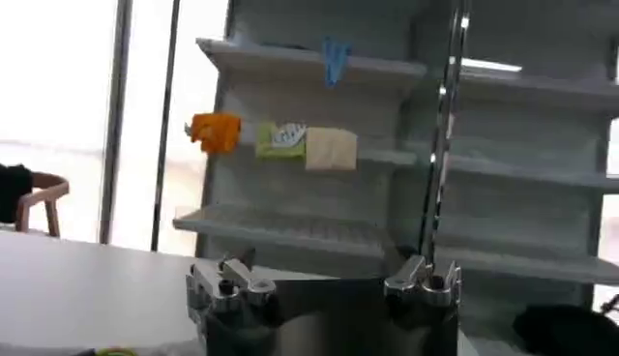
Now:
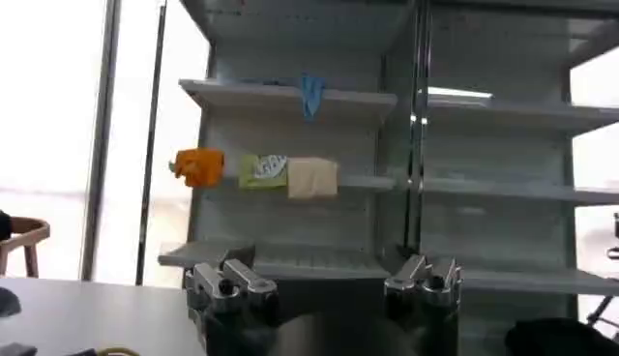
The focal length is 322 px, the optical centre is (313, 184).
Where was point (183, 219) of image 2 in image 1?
[198, 182]
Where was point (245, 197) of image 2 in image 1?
[260, 165]
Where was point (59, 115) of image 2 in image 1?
[75, 71]
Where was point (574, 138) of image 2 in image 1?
[612, 121]
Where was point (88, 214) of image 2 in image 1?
[105, 173]
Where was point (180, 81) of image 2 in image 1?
[197, 40]
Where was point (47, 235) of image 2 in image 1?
[67, 192]
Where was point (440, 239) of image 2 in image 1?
[457, 219]
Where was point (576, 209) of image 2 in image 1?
[605, 197]
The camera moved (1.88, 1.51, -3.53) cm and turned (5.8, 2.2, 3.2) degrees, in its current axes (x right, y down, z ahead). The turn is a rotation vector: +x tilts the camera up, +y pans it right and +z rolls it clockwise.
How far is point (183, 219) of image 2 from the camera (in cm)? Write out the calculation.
Same point in image 1: (198, 182)
Lens distortion: small
With the camera's turn undone = (198, 182) rotated by (-5.8, -2.2, -3.2) degrees = (184, 222)
Shift in y = 222 - 219 = 3 px, too small to triangulate
Depth ~ 180.9 cm
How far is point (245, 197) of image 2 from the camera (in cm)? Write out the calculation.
Same point in image 1: (260, 165)
Lens distortion: small
With the camera's turn undone = (260, 165) rotated by (-5.8, -2.2, -3.2) degrees = (247, 201)
Shift in y = 201 - 197 = 4 px, too small to triangulate
Depth ~ 160.1 cm
